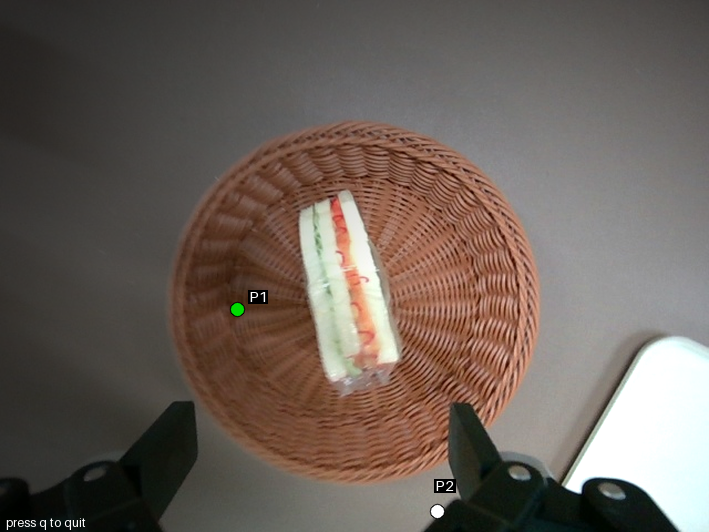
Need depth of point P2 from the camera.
0.422 m
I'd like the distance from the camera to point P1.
0.378 m
